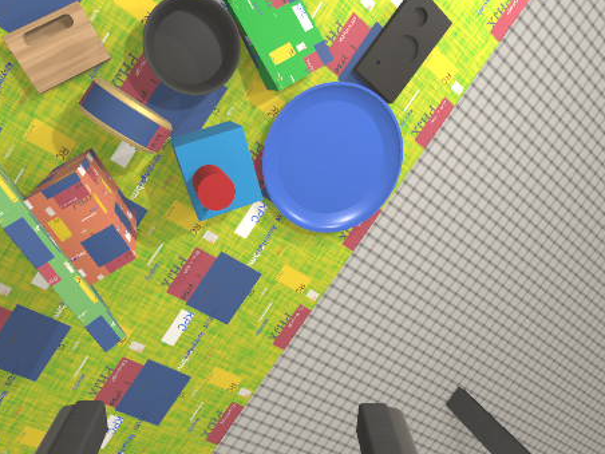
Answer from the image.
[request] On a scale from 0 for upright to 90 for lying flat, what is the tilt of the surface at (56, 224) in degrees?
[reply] 90
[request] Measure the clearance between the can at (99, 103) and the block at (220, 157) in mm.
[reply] 7
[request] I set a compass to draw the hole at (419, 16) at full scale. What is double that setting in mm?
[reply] 22
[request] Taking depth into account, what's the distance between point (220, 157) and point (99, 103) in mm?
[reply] 120
